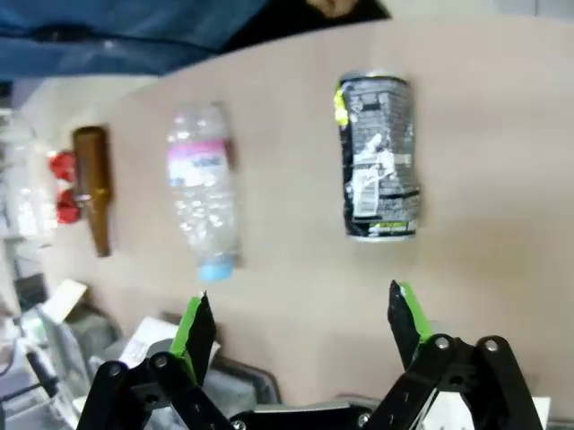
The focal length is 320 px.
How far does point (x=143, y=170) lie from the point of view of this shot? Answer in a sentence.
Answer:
Relative to the camera, point (x=143, y=170) sits at a depth of 0.402 m.
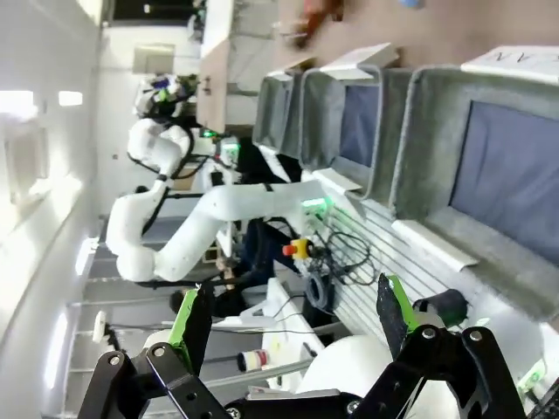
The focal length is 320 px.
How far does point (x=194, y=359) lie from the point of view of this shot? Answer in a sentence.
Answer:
Relative to the camera, point (x=194, y=359) sits at a depth of 0.115 m.
